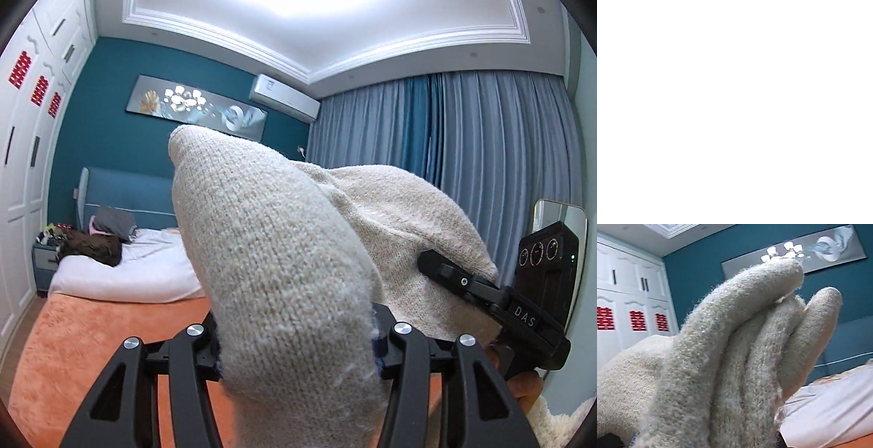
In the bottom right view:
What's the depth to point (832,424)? Close to 111.4 cm.
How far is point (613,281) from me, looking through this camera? Point (613,281) sits about 181.4 cm away.
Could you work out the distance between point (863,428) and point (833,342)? Straight line: 100.6 cm.
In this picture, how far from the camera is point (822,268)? Roughly 215.5 cm from the viewpoint.
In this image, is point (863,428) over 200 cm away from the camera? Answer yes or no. No
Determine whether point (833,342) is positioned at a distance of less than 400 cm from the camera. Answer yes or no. Yes
